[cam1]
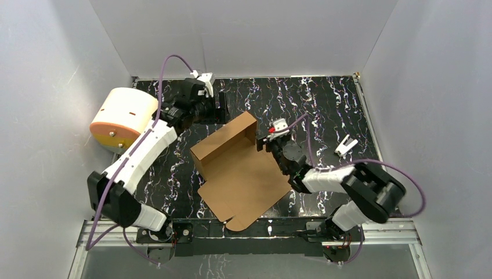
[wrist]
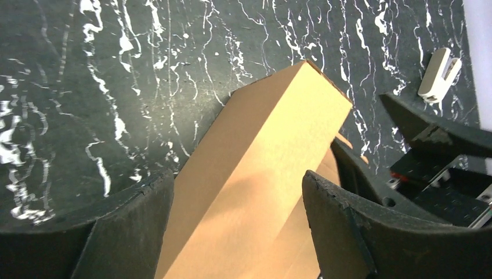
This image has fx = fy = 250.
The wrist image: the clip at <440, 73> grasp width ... 5 cm.
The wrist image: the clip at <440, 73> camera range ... 47 cm.
